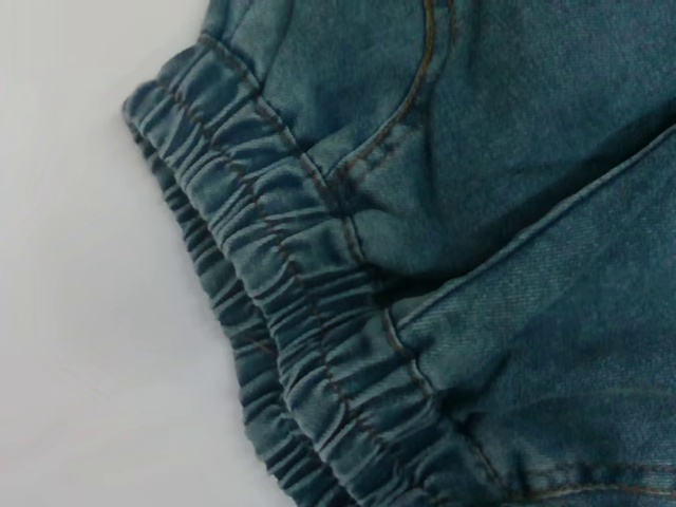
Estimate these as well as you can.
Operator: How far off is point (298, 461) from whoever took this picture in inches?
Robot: About 9.1 inches.
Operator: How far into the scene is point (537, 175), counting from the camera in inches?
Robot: About 8.9 inches.
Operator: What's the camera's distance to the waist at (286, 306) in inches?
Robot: About 9.0 inches.
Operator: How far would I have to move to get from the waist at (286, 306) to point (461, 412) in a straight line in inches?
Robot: About 2.8 inches.
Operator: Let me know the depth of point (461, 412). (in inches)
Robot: About 8.9 inches.
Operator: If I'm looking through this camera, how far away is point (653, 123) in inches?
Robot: About 8.7 inches.
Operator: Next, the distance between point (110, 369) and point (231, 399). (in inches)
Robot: About 1.9 inches.
